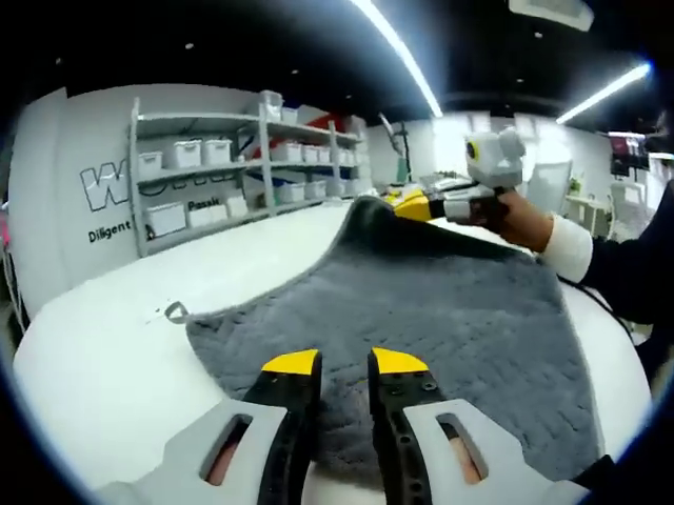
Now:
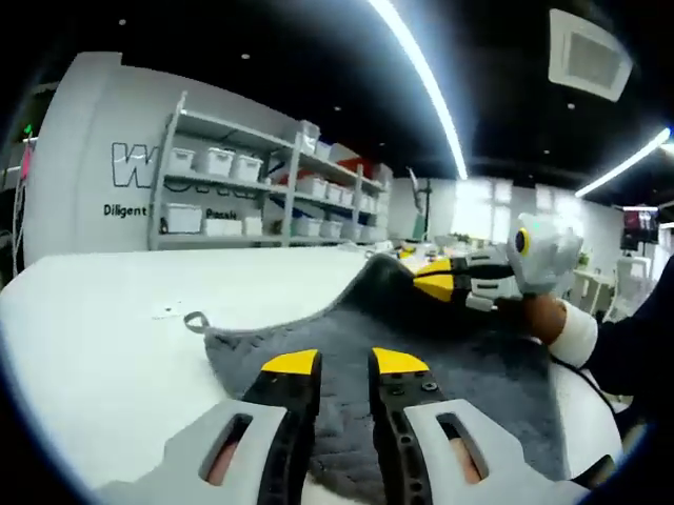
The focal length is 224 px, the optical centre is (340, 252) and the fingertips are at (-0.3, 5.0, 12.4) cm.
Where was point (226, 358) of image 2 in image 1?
[210, 342]
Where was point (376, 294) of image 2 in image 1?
[363, 238]
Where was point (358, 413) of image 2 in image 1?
[351, 378]
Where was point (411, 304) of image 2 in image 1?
[399, 240]
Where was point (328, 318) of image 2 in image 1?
[315, 277]
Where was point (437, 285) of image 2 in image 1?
[414, 203]
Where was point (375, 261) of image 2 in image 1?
[357, 205]
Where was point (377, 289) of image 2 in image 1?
[363, 233]
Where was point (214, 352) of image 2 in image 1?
[196, 339]
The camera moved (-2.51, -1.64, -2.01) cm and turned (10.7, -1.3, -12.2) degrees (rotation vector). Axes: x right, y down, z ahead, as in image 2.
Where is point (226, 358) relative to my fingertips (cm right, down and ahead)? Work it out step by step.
Match in image 1: (210, 342)
Lens distortion: too large to triangulate
Depth ≈ 17.0 cm
Right of the camera ≈ -10.5 cm
Down from the camera ≈ 9.8 cm
From the fingertips = (right, down, depth) - fingertips = (-10.5, 9.8, 17.0) - (-0.3, 5.0, 12.4) = (-10.2, 4.8, 4.6) cm
Is that point where the fingertips would close? no
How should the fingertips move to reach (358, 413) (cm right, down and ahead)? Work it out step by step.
Match in image 1: (351, 378)
Lens distortion: too large to triangulate
Depth ≈ 13.8 cm
Right of the camera ≈ 1.4 cm
Down from the camera ≈ 12.4 cm
From the fingertips = (right, down, depth) - fingertips = (1.4, 12.4, 13.8) - (-0.3, 5.0, 12.4) = (1.7, 7.4, 1.4) cm
Is that point where the fingertips would close? no
